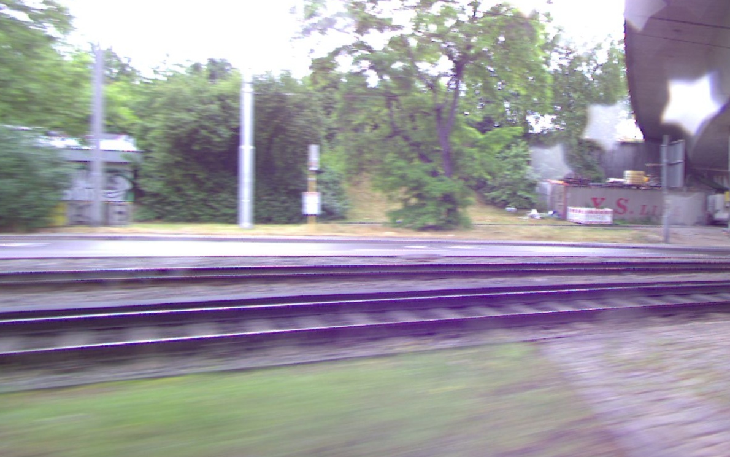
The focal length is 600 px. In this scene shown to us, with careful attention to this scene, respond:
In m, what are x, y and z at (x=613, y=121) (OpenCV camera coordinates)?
(23.38, -9.62, 54.17)

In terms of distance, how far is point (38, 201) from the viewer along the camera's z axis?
21.2 m

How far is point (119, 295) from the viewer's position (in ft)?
27.7

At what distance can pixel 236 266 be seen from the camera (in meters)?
12.5

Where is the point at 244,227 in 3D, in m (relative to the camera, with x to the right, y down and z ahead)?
(-4.41, -0.05, 23.23)

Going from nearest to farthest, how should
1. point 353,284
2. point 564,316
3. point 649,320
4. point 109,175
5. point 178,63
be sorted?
point 649,320 → point 564,316 → point 353,284 → point 109,175 → point 178,63

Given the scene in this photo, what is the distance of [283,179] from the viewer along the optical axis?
121 ft

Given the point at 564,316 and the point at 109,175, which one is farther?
the point at 109,175

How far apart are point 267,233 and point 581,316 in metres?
14.3

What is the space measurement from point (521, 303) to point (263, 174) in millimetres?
30342

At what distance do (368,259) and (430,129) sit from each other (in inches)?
833

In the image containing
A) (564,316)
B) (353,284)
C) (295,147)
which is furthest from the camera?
(295,147)

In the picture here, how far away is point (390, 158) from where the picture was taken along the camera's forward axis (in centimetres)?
2927

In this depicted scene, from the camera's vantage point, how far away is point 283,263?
12.8 m

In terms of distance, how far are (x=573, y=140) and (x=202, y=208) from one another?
3083cm

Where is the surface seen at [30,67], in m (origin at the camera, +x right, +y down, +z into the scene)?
(-14.05, -6.58, 27.38)

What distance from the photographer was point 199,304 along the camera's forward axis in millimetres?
7845

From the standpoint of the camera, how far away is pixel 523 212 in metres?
43.9

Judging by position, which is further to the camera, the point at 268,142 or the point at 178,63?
the point at 178,63

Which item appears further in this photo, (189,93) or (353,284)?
(189,93)

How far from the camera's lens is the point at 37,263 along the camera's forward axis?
12196 mm

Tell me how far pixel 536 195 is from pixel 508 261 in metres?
32.9

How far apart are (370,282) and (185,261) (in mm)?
4438
